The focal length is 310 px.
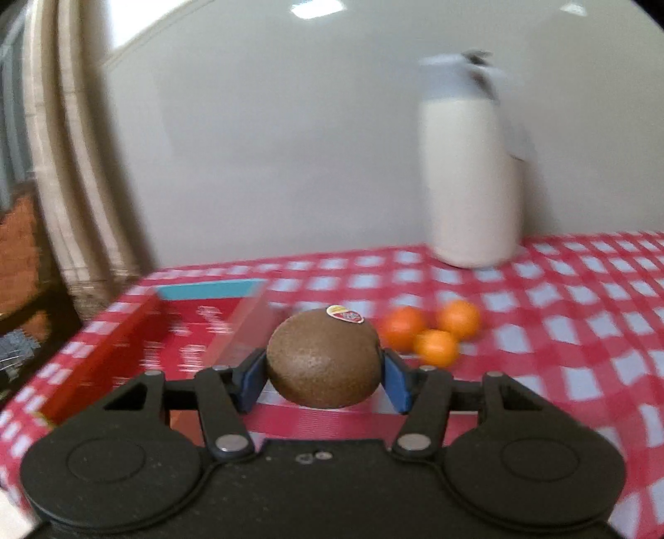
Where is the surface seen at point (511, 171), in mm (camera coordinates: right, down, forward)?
(224, -132, 304)

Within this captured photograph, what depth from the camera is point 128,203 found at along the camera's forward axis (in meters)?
0.636

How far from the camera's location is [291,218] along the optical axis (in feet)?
1.804

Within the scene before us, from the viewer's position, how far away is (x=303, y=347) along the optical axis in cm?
11.7

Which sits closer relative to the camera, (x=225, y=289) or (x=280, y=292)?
(x=225, y=289)

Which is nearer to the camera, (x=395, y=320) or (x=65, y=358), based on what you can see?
(x=395, y=320)

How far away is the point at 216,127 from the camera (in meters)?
0.499

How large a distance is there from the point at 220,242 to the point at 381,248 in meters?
0.335

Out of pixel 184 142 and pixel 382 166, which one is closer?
pixel 382 166

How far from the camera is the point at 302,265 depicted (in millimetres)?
482

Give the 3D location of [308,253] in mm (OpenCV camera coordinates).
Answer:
(-25, -46, 521)

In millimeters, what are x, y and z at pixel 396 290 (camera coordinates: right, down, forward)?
(86, 11, 360)

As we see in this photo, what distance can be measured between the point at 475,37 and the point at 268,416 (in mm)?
563

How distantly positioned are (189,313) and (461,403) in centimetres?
36.4

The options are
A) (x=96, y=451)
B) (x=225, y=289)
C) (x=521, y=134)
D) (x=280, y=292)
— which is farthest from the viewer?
(x=280, y=292)

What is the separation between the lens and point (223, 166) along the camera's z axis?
1.750 feet

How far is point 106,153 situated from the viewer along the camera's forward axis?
582 mm

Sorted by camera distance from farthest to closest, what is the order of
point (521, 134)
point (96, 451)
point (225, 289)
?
1. point (225, 289)
2. point (521, 134)
3. point (96, 451)

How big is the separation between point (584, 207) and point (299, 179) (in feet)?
1.674

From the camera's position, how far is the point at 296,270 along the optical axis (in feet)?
1.541

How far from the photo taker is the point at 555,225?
0.415 m

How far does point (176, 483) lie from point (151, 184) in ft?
2.324

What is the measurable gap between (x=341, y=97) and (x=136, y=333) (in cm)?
45.0
